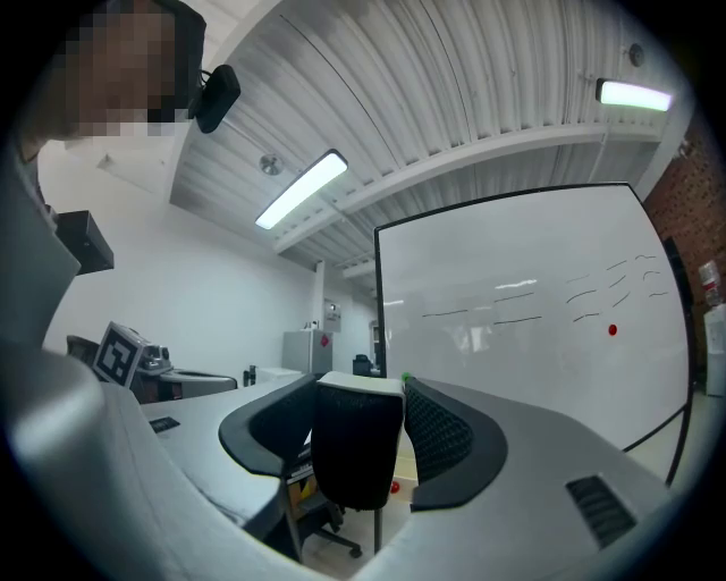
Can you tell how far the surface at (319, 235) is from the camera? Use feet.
approximately 8.9 feet
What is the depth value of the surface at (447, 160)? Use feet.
approximately 4.3 feet
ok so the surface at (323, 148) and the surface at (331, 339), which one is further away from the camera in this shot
the surface at (331, 339)
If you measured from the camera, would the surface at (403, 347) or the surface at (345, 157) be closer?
the surface at (403, 347)
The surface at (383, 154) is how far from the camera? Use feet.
approximately 4.8 feet
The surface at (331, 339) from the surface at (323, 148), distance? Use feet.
approximately 8.1 feet
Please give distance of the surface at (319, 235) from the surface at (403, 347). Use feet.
approximately 8.5 feet
